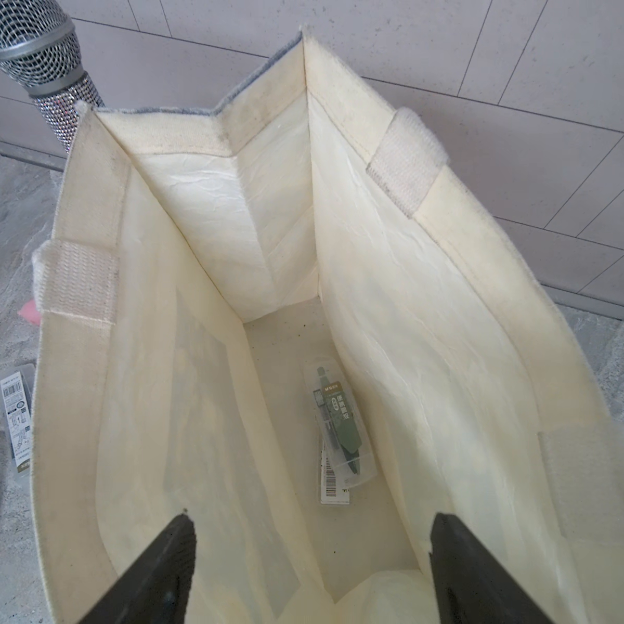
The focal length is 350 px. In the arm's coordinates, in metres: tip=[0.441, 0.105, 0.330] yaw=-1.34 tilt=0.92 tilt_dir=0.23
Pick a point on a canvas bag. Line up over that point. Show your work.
Canvas bag: at (275, 226)
Where the gripper would land: (317, 518)
Offset right in the image ≈ -0.035 m
Offset up in the image ≈ 0.199 m
Image right, in the arm's axes = (cos(yaw), sin(yaw)) = (cos(-1.34), sin(-1.34)) = (0.229, -0.973)
Image up, in the arm's axes = (-sin(yaw), cos(yaw)) = (0.973, 0.229)
Move = offset right · image right + offset up · image up = -0.035 · (0.229, -0.973) + 0.199 · (0.973, 0.229) = (0.186, 0.080) m
New position = tip + move = (0.441, 0.105) + (0.186, 0.080) = (0.627, 0.185) m
Length of the move = √(0.186² + 0.080²) = 0.202 m
Lined up already (within 0.02 m)? 0.202 ≥ 0.02, so no
